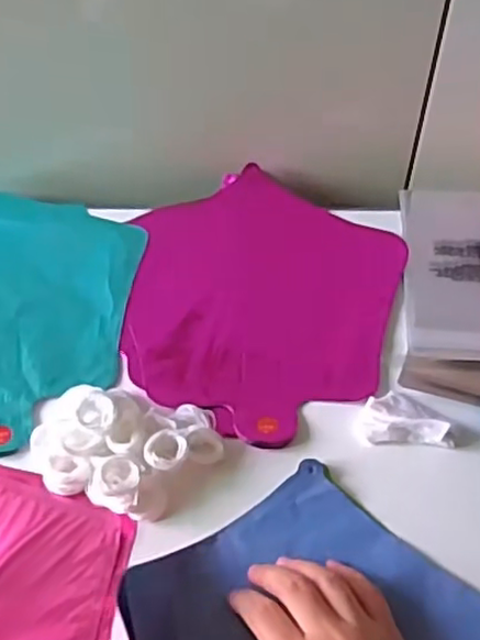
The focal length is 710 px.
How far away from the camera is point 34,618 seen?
1.315 ft

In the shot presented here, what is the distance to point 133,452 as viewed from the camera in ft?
1.458

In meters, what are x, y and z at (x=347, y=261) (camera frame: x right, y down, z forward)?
(0.089, -0.046, 0.579)

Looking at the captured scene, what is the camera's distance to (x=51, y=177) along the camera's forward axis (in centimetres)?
68.8

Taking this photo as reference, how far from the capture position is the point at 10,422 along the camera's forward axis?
48.9cm

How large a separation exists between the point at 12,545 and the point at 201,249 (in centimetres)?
27.3

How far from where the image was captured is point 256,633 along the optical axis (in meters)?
0.365

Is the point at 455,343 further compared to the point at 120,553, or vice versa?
the point at 455,343

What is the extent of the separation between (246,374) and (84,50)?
0.350 m

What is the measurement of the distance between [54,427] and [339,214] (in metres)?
0.303

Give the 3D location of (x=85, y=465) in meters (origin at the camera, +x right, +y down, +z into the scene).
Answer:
(-0.096, 0.093, 0.452)

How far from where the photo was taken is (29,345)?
53.2 cm

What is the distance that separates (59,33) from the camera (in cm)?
64.6

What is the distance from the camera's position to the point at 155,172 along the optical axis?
28.80 inches

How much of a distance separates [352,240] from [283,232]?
57mm

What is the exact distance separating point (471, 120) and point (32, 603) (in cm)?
54.5

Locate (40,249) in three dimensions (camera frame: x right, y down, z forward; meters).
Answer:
(-0.160, -0.055, 0.599)

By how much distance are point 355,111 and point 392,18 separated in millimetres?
88

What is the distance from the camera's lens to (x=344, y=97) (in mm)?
714
